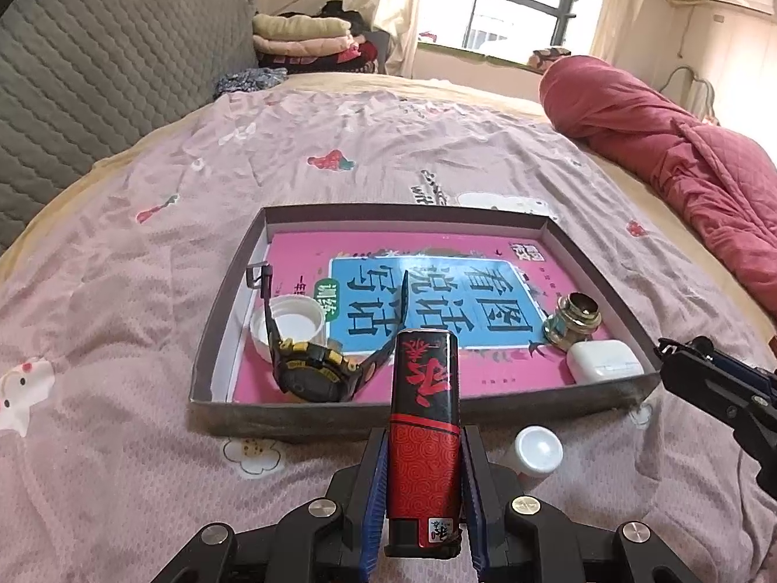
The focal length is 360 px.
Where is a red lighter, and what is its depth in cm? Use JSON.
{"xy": [425, 429], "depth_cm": 11.3}
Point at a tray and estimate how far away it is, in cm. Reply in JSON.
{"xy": [294, 412], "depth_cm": 16.4}
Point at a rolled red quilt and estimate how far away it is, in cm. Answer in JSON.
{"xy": [708, 191], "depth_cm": 59.9}
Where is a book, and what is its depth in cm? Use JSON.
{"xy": [422, 295], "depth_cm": 27.9}
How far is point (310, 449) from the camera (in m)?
0.185
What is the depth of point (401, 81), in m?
1.260
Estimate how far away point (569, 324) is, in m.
0.248
